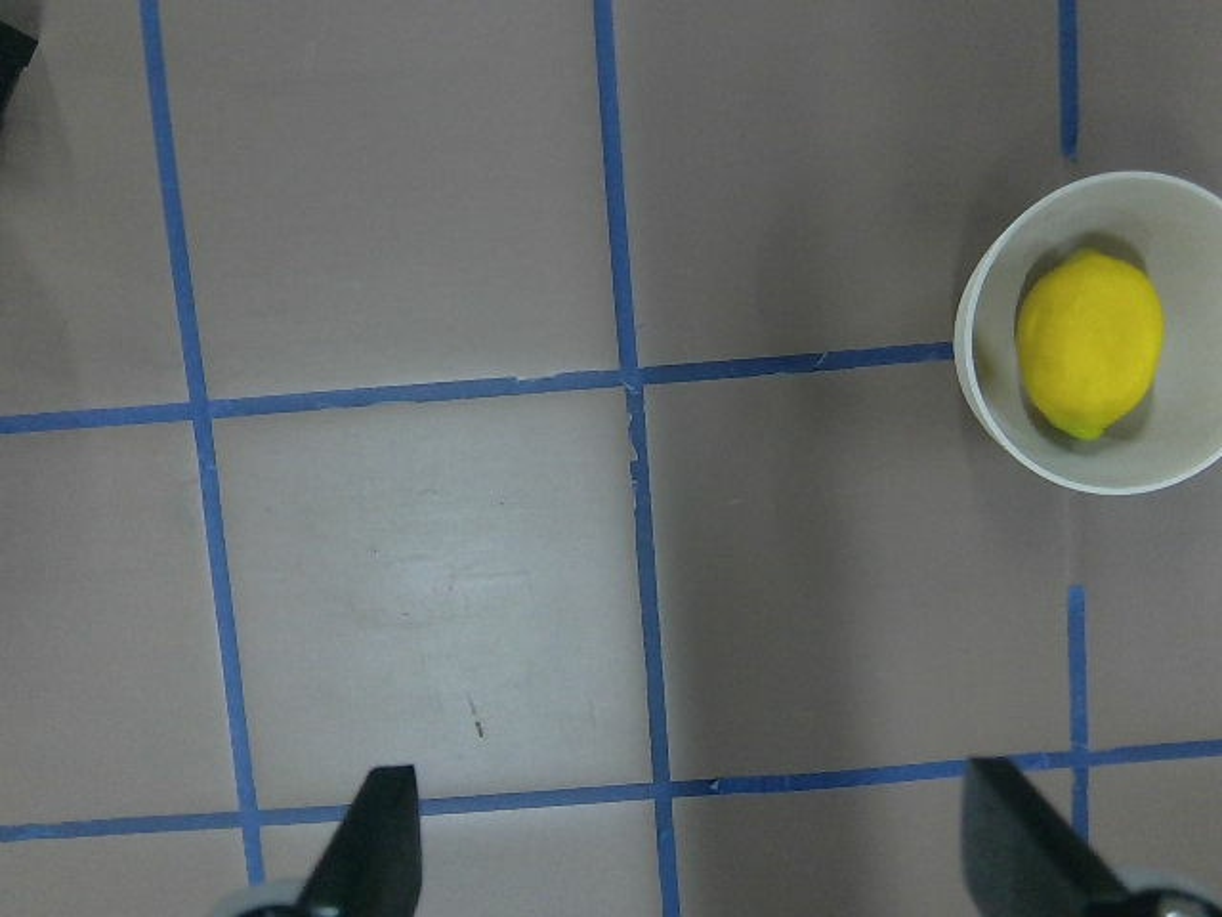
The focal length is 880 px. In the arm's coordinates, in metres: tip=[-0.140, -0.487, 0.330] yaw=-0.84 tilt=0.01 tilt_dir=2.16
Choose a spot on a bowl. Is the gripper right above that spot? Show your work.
Bowl: pixel (1156, 220)
Going straight down, the gripper lands at: (645, 502)
Offset right in the image ≈ 0.253 m
Offset up in the image ≈ 0.144 m
Image right, in the arm's axes = (cos(yaw), sin(yaw)) = (cos(-0.84), sin(-0.84)) = (0.667, -0.745)
Image up, in the arm's axes = (-sin(yaw), cos(yaw)) = (0.745, 0.667)
Move = offset right × image right + offset up × image up = 0.253 × (0.667, -0.745) + 0.144 × (0.745, 0.667) = (0.276, -0.092) m
Goal = tip + move = (-0.140, -0.487) + (0.276, -0.092) = (0.136, -0.579) m
Distance to move = √(0.276² + (-0.092)²) = 0.291 m
Lined up (within 0.02 m)? 0.291 ≥ 0.02, so no
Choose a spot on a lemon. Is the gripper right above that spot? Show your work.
Lemon: pixel (1093, 314)
Going straight down, the gripper lands at: (645, 502)
Offset right in the image ≈ 0.216 m
Offset up in the image ≈ 0.098 m
Image right, in the arm's axes = (cos(yaw), sin(yaw)) = (cos(-0.84), sin(-0.84)) = (0.667, -0.745)
Image up, in the arm's axes = (-sin(yaw), cos(yaw)) = (0.745, 0.667)
Move = offset right × image right + offset up × image up = 0.216 × (0.667, -0.745) + 0.098 × (0.745, 0.667) = (0.217, -0.096) m
Goal = tip + move = (-0.140, -0.487) + (0.217, -0.096) = (0.077, -0.583) m
Distance to move = √(0.217² + (-0.096)²) = 0.237 m
Lined up (within 0.02 m)? 0.237 ≥ 0.02, so no
